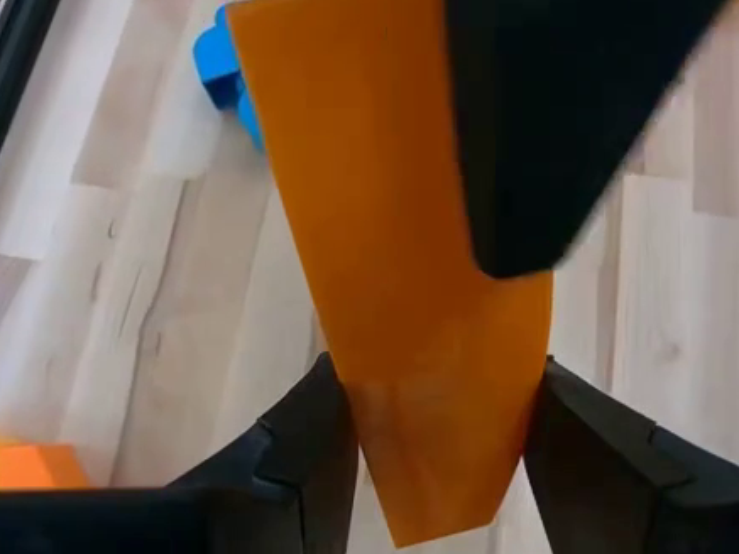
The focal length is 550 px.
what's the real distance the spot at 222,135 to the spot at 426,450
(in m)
0.311 m
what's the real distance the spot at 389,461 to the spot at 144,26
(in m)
0.394 m
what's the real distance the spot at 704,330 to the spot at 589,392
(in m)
0.278 m
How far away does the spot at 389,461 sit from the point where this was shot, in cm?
9.9 cm
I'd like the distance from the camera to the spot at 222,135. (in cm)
36.3 cm
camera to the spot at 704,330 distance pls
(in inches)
12.2 in
